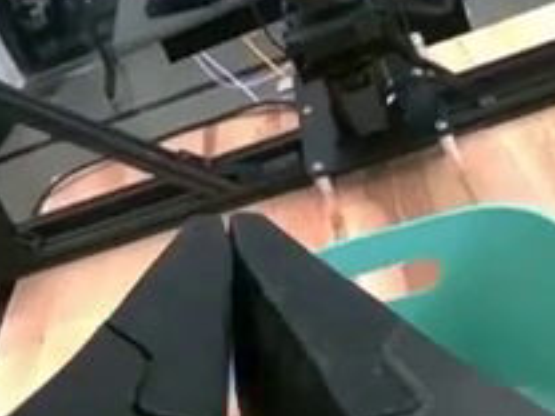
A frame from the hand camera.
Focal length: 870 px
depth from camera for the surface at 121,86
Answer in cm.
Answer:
Close to 332.1 centimetres.
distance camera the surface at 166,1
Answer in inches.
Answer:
About 43.2 inches from the camera.
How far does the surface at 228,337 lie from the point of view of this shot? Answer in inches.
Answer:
Maybe 2.9 inches.
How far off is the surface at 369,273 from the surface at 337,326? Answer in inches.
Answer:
I'd say 17.4 inches.
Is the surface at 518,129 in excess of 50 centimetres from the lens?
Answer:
Yes
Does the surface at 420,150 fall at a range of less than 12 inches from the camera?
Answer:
No
